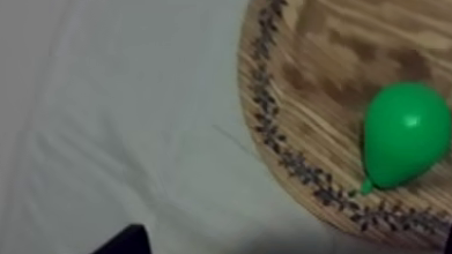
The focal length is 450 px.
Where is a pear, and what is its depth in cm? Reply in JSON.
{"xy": [406, 134], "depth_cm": 33.0}
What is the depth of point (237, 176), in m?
0.425
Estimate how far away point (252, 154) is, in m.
0.421
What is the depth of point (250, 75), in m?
0.424
